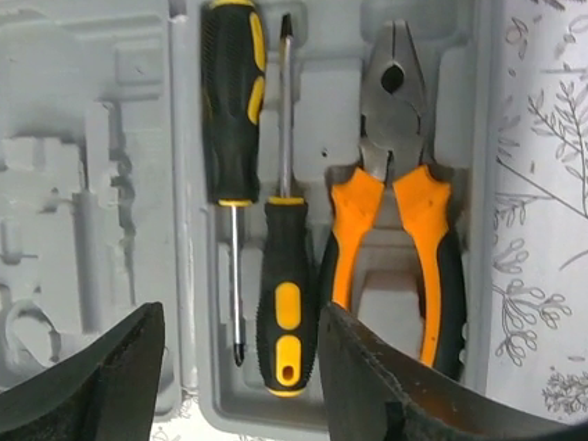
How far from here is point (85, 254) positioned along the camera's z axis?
0.854 feet

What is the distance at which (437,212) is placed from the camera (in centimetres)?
21.0

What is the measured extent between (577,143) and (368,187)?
0.271ft

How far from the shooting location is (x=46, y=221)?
257 millimetres

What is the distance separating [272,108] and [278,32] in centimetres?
3.0

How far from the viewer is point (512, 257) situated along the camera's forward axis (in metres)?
0.230

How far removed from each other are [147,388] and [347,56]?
15.7 cm

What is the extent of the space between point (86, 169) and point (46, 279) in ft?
0.195

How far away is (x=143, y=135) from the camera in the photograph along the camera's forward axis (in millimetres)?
250

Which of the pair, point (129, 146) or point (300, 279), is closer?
point (300, 279)

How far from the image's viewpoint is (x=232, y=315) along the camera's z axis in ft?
0.784

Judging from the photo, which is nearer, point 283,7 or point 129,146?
point 283,7

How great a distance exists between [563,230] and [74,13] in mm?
228

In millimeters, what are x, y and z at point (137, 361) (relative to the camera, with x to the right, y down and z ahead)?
(-33, 30, 112)

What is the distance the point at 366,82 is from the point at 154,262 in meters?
0.128

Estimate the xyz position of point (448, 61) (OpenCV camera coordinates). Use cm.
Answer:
(5.8, -5.9, 21.3)

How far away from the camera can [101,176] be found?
24.8 cm

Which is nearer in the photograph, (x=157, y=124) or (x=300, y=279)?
(x=300, y=279)

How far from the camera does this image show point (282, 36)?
222mm

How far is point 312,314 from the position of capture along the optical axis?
8.81 inches

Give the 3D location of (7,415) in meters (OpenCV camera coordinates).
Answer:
(-0.039, 0.026, 0.069)
